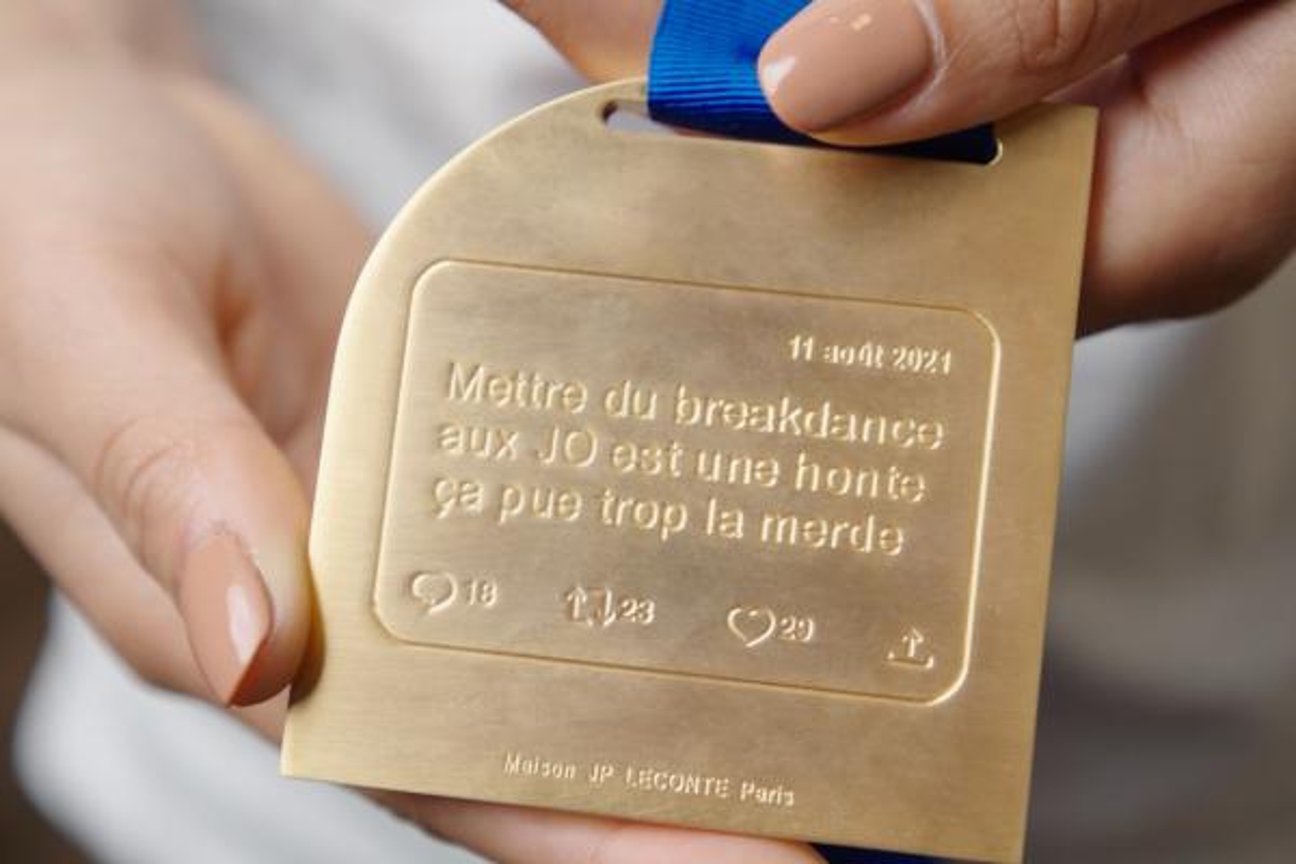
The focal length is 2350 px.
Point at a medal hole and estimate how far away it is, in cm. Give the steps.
Pixel: (651, 128)
Edges: (603, 115), (1001, 158)
Apparent span = sqrt((1001 - 603)^2 + (158 - 115)^2) = 400 px
Actual span ≈ 3.6 cm
Depth = focal length * actual span / apparent span = 2350 * 3.6 / 400 = 21.1 cm
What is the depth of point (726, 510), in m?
0.17
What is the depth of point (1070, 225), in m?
0.17
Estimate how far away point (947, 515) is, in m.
0.17
